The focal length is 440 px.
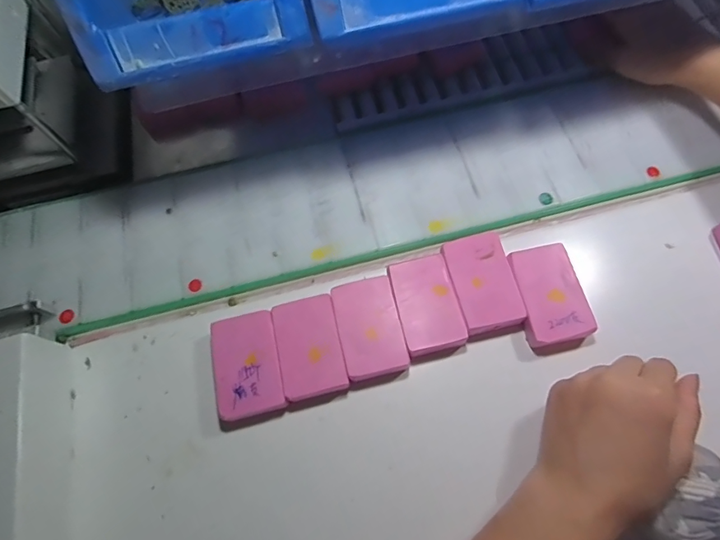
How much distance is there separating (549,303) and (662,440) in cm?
10.9

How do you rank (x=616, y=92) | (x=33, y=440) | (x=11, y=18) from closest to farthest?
(x=33, y=440)
(x=11, y=18)
(x=616, y=92)

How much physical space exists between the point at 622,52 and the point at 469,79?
0.132 meters

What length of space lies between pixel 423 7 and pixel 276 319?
0.220 meters

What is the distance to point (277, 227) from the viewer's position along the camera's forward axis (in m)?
0.357

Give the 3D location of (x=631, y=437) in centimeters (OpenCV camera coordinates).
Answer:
(14.2, 8.7, 21.9)

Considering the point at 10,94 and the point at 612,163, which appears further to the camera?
the point at 612,163

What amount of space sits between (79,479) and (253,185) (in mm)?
243

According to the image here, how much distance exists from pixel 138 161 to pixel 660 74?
1.488ft

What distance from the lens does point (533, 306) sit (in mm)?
304

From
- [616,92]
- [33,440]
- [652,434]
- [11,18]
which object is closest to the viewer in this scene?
[652,434]

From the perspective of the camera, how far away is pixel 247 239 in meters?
0.356

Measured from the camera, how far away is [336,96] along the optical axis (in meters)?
0.411

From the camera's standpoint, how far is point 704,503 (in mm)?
230

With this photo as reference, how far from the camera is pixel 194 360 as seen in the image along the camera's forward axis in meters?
0.325

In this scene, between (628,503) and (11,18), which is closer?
(628,503)

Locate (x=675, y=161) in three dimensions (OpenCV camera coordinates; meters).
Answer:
(0.266, -0.092, 0.352)

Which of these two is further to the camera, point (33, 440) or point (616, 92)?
point (616, 92)

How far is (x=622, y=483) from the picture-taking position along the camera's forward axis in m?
0.217

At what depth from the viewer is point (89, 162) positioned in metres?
0.396

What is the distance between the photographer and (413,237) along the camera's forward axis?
0.344m

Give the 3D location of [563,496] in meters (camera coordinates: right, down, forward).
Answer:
(0.110, 0.122, 0.229)

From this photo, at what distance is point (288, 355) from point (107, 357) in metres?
0.141
